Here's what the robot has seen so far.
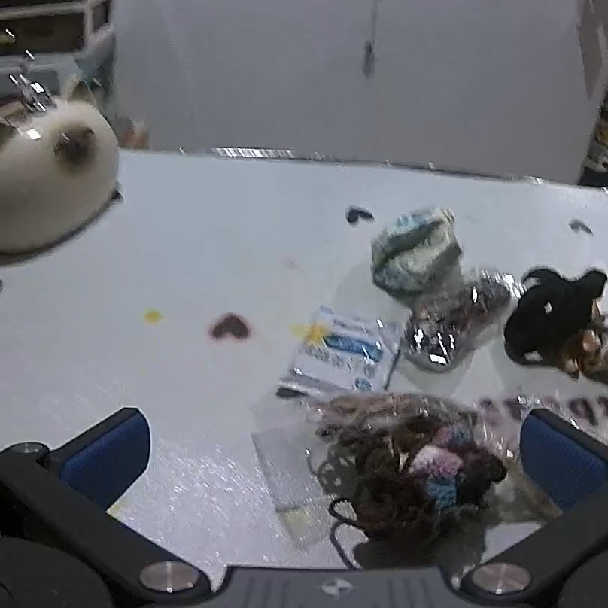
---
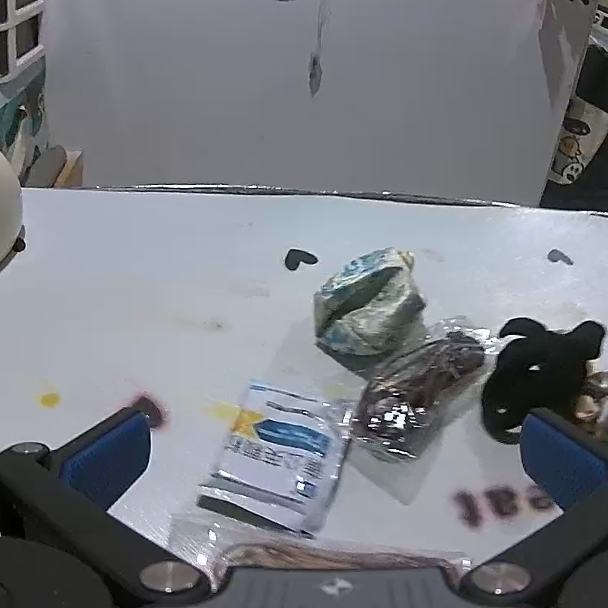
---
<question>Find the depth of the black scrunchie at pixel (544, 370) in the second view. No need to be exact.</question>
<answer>Somewhere near 34 centimetres.</answer>
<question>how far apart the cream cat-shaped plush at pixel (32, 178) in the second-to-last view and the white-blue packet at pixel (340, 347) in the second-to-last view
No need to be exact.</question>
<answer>The distance is about 30 centimetres.</answer>
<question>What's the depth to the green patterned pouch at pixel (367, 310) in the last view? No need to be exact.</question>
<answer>It's about 37 centimetres away.</answer>
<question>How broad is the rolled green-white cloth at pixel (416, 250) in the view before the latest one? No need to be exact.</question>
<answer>9 centimetres, roughly.</answer>
